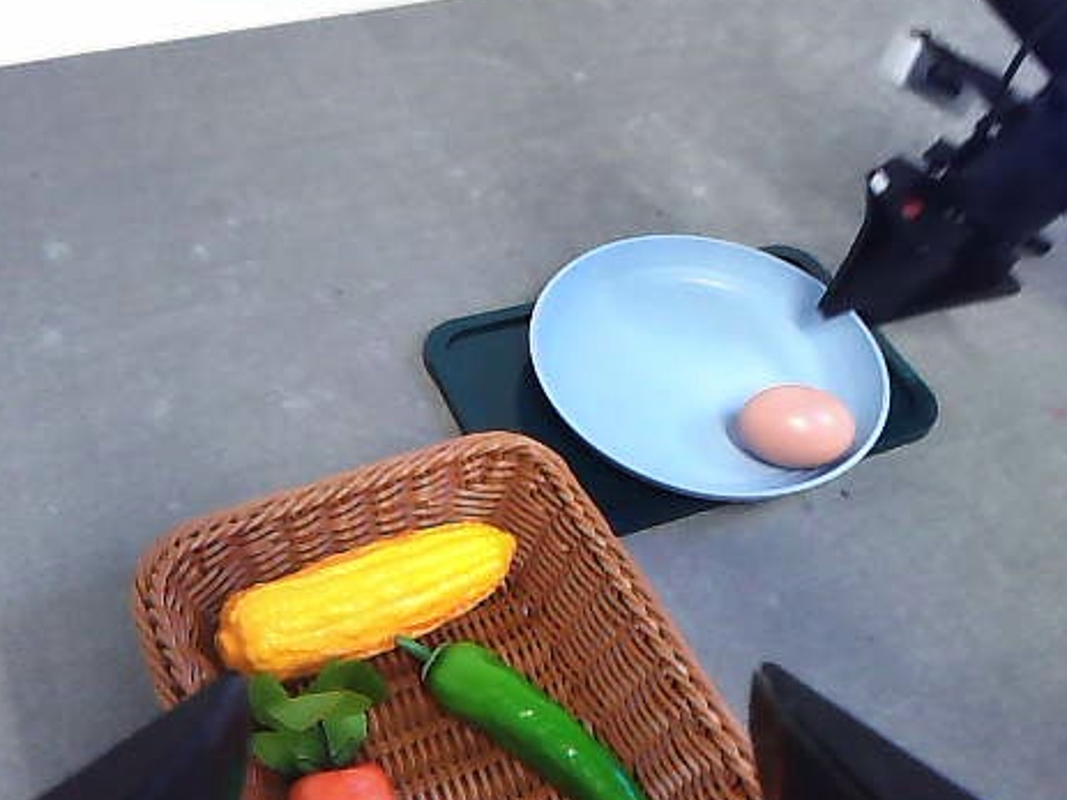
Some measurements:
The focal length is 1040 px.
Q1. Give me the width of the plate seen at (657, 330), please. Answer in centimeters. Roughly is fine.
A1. roughly 20 centimeters

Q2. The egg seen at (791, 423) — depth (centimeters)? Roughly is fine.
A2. It's roughly 55 centimeters from the lens.

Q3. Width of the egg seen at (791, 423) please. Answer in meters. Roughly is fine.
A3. About 0.04 meters, judging by the image.

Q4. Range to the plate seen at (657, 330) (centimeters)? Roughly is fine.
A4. It's 63 centimeters away.

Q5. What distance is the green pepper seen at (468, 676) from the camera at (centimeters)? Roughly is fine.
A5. It's about 43 centimeters away.

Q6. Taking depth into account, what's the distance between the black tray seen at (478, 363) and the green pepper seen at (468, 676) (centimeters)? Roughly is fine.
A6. Best guess: 22 centimeters.

